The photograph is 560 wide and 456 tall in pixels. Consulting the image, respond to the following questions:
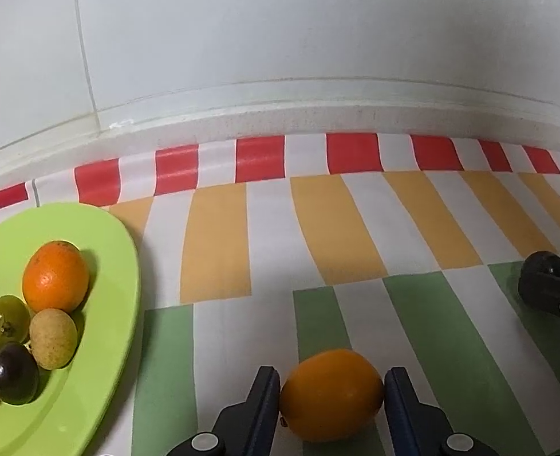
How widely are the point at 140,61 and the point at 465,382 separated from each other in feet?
0.959

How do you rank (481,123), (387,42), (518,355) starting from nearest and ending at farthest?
(518,355)
(387,42)
(481,123)

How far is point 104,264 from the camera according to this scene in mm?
175

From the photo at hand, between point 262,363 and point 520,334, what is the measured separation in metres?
0.131

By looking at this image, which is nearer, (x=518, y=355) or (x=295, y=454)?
(x=295, y=454)

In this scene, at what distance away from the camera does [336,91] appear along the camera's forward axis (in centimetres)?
27.2

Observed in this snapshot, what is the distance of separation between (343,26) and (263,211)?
0.519 feet

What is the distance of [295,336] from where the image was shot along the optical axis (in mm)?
153

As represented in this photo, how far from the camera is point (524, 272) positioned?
0.159 meters

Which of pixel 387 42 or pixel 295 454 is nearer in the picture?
pixel 295 454

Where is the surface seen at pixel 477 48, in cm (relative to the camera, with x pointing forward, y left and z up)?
(25.3, -16.7, 17.2)

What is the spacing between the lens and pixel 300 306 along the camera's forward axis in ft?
0.546

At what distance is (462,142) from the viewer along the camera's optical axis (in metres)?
0.286

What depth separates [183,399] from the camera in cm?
13.1

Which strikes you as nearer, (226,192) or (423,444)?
(423,444)

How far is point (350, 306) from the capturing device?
164 millimetres

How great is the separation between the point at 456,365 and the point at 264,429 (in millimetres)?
97

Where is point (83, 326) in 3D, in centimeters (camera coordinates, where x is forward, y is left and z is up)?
(15.0, 9.9, -4.3)

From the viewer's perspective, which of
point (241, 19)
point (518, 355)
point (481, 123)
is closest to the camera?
point (518, 355)

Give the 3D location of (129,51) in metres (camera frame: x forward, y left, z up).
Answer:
(0.227, 0.117, 0.136)

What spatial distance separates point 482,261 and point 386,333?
8.5 cm

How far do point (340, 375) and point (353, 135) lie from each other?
0.714 ft

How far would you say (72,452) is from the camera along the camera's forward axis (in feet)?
0.310
